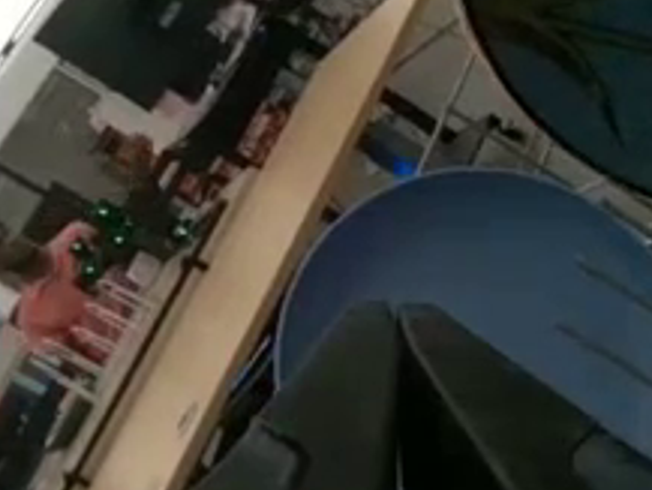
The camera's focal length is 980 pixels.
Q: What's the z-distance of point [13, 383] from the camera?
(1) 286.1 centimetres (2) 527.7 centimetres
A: 1
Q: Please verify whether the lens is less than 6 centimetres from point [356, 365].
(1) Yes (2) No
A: 2
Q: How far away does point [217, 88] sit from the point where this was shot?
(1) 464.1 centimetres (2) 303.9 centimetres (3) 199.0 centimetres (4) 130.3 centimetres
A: 2
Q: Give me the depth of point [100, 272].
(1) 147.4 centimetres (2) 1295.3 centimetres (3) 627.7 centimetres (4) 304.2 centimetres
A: 4
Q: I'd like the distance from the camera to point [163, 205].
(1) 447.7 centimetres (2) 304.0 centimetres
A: 2
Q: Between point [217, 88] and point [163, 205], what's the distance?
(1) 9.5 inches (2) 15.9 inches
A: 2
